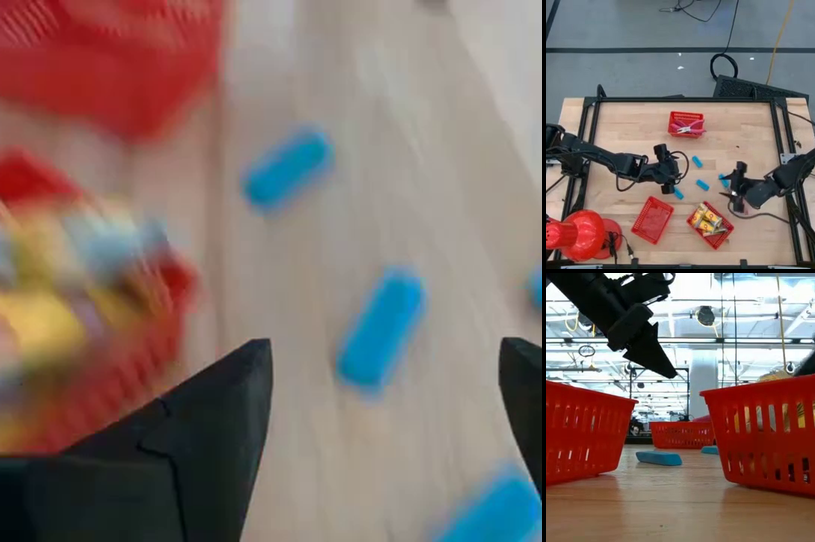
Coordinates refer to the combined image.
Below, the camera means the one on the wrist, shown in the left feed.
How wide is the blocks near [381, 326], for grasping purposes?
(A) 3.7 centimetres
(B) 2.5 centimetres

B

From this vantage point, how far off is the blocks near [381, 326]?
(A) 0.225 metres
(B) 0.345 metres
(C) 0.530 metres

A

